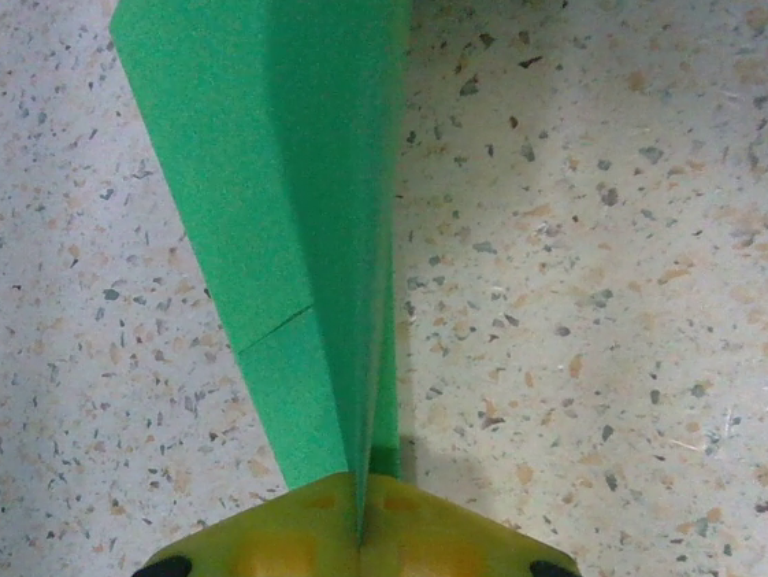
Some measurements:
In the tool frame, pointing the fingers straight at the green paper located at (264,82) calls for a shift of 21 mm to the left and 64 mm up.
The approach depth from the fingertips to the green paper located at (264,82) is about 55 mm.
